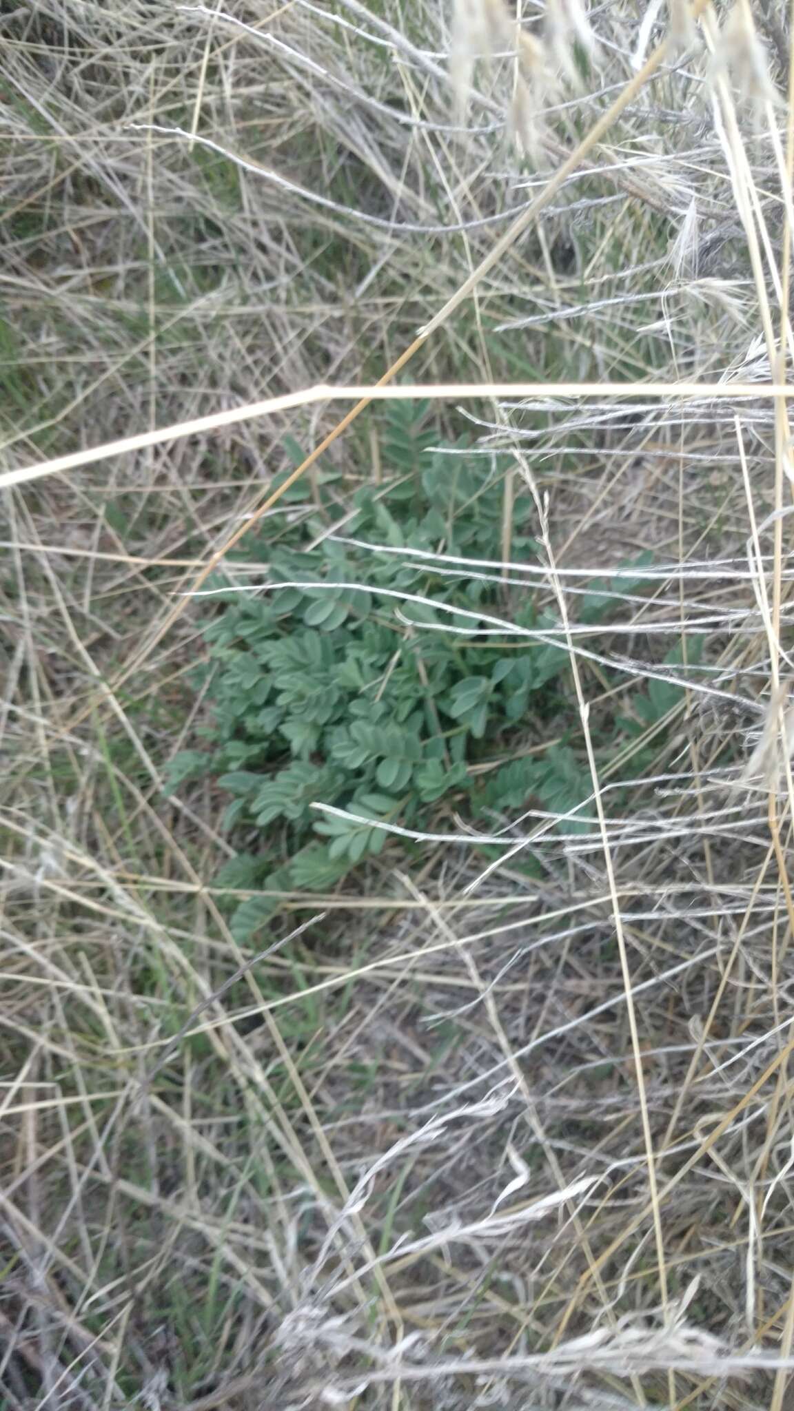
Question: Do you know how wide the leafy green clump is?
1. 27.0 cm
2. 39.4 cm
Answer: 1

